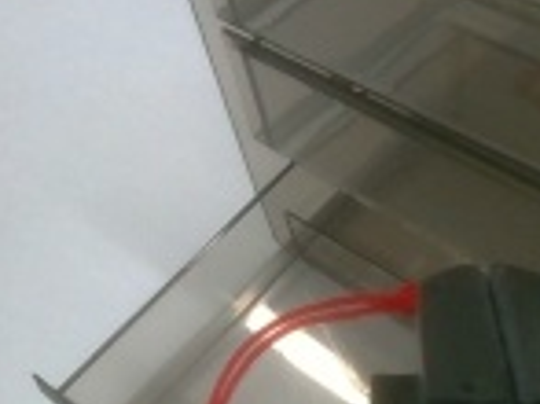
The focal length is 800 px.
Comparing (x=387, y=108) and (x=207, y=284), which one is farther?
(x=207, y=284)

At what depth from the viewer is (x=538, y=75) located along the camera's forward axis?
10.7 cm

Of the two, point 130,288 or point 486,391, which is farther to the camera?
point 130,288

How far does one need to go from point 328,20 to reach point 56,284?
0.121 m

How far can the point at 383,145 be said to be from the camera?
147 mm

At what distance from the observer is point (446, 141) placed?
133 mm

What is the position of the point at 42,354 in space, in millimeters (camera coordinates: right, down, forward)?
(-56, 39, 210)

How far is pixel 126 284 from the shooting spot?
219 millimetres

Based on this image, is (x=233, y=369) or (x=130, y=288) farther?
(x=130, y=288)

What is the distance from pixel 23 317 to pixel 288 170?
0.084 m

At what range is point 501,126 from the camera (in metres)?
0.120

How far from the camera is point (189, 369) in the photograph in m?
0.193

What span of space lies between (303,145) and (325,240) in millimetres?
34

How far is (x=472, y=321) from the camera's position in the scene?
0.092m

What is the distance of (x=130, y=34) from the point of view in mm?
288

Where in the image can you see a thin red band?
(233, 402)

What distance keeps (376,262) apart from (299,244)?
2.2 cm

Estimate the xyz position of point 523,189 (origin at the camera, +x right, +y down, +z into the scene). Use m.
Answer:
(0.041, -0.002, 0.125)
